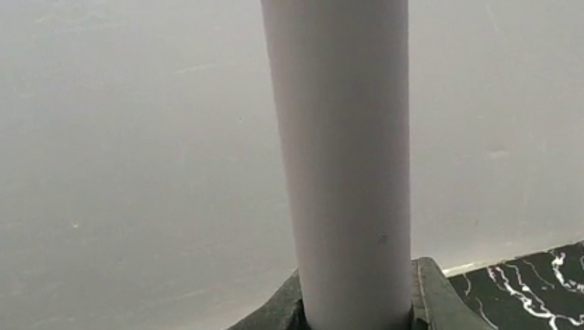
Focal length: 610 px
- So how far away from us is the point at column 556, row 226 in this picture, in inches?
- 24 in.
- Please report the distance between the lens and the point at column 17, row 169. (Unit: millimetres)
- 488 mm.
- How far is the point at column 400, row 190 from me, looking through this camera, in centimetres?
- 9 cm.
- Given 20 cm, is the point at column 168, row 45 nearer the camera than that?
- No.
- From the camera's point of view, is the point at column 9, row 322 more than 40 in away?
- No.
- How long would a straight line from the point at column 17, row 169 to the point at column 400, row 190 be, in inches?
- 18 in.
